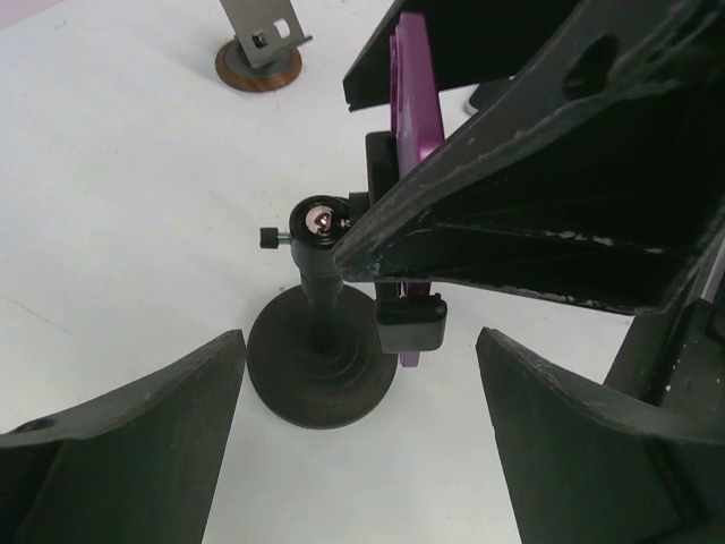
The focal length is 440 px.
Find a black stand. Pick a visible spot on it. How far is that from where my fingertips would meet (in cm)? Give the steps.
Where the fingertips would meet: at (360, 328), depth ≈ 14.9 cm
Black stand: at (321, 371), depth ≈ 31.4 cm
Forward = object depth - fingertip depth = 31.4 - 14.9 = 16.5 cm
Right of the fingertips ≈ -3.0 cm
Down from the fingertips ≈ 5.0 cm
Total distance = √(forward² + right² + down²) = √(16.5² + (-3.0)² + 5.0²) = 17.5 cm
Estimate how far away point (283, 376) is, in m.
0.312
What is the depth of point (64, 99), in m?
0.442
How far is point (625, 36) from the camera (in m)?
0.061
